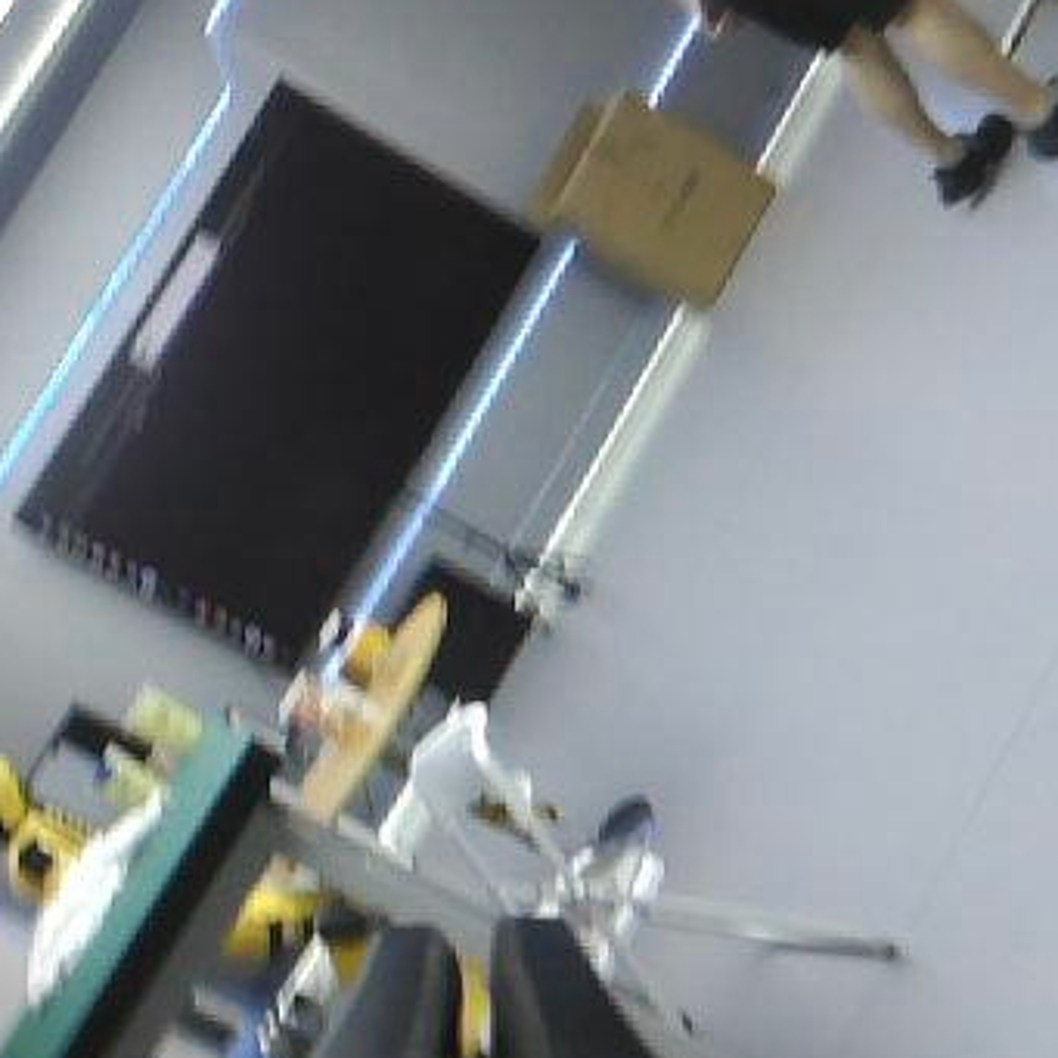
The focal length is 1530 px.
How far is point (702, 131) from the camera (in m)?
6.090
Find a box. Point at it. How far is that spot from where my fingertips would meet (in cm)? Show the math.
Where the fingertips would meet: pixel (473, 1034), depth ≈ 12.0 cm
Box: pixel (662, 203), depth ≈ 591.1 cm
Forward = object depth − fingertip depth = 591.1 − 12.0 = 579.1 cm
Right of the fingertips ≈ 80.0 cm
Down from the fingertips ≈ -168.0 cm
Distance = √(forward² + right² + down²) = √(579.1² + 80.0² + (-168.0)²) = 608.3 cm
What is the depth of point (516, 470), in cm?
618.6
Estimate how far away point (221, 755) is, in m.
2.079
